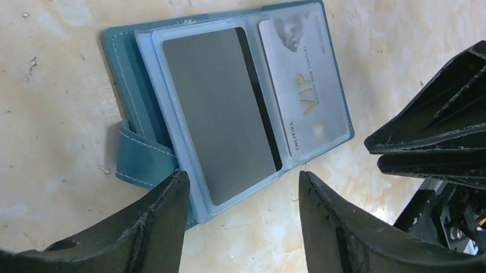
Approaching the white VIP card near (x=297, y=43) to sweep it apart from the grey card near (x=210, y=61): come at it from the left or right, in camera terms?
left
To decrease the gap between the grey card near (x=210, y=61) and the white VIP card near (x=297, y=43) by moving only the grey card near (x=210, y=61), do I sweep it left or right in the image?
right
